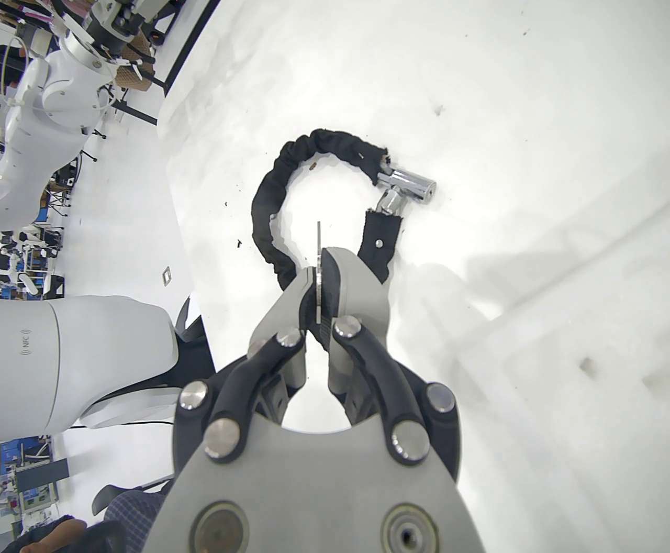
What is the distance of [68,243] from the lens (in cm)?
429.9

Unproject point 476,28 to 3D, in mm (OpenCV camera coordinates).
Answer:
(124, -193, 182)

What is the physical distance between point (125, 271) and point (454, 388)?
3.133 meters

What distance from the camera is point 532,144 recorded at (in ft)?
0.522

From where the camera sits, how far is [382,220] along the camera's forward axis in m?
0.205

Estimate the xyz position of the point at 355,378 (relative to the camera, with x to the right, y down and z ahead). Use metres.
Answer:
(0.010, 0.038, 0.082)

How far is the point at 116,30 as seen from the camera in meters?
0.287

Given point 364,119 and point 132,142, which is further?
point 132,142

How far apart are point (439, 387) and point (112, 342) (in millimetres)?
528

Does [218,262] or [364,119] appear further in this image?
[218,262]

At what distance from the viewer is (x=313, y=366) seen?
25.8 cm

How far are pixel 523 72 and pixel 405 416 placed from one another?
0.240 metres

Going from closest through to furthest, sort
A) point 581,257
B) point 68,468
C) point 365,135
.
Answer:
1. point 581,257
2. point 365,135
3. point 68,468

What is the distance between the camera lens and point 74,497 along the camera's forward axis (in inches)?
125.63

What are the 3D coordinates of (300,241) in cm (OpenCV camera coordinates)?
(-2.9, -2.8, 28.0)

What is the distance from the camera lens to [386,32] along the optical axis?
0.756 feet

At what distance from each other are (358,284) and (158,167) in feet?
8.916

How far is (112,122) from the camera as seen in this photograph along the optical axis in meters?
3.373

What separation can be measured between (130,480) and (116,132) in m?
4.041

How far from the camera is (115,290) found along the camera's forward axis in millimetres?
2598

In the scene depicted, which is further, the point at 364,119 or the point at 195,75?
the point at 195,75

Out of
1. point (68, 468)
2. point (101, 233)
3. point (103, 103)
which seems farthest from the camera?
point (68, 468)

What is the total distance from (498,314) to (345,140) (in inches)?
7.47
